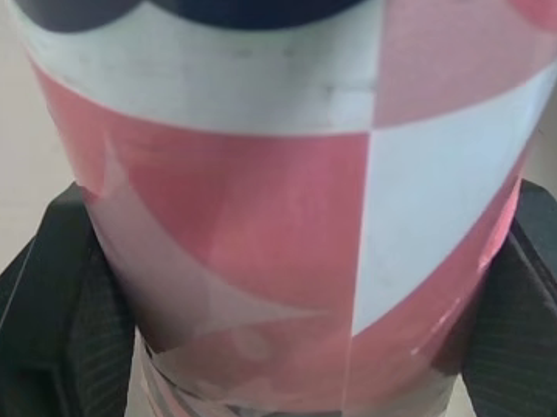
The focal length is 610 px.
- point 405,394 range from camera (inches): 2.9
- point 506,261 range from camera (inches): 2.7
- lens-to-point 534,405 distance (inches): 2.6
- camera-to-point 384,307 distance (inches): 2.4
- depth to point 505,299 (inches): 2.8
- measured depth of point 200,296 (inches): 2.4
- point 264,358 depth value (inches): 2.5
